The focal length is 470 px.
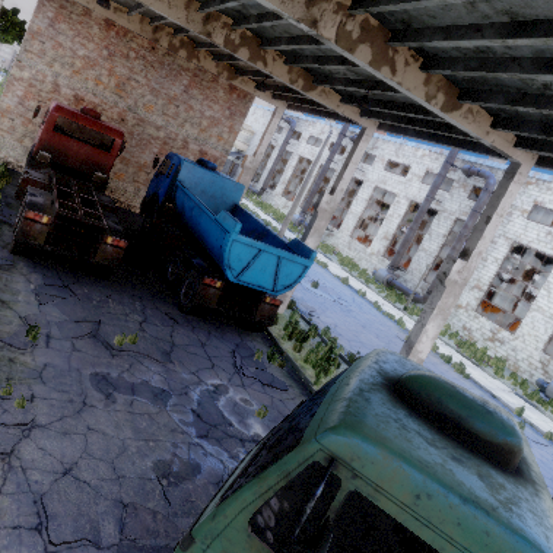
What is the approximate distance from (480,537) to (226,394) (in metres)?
8.02

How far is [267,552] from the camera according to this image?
3.78 metres

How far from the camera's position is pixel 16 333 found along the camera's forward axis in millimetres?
8740

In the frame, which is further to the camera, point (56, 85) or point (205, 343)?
point (56, 85)

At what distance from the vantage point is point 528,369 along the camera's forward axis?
2958cm

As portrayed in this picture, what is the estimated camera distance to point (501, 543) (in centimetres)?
337

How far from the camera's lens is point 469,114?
10.6m

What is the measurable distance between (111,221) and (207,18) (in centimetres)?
670

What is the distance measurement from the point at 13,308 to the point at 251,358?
634 centimetres

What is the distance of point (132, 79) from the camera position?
19.2 meters

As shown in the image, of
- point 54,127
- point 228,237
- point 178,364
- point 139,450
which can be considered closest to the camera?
point 139,450

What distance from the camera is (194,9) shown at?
12.3m

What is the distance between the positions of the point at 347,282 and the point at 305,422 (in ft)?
82.3

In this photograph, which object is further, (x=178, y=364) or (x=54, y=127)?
(x=54, y=127)

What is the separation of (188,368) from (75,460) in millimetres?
4256

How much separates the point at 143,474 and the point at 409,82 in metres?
8.72

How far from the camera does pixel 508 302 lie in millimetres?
46402

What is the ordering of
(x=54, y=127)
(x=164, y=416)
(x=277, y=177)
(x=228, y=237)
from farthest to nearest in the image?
(x=277, y=177), (x=54, y=127), (x=228, y=237), (x=164, y=416)

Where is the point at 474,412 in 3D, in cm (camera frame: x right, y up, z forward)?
(160, -107, 440)

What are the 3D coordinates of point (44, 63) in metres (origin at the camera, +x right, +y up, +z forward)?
(-9.73, 8.89, 17.35)

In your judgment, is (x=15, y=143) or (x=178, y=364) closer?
(x=178, y=364)

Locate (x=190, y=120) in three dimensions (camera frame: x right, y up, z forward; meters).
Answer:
(-4.16, 7.52, 21.26)

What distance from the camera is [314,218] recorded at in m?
17.5
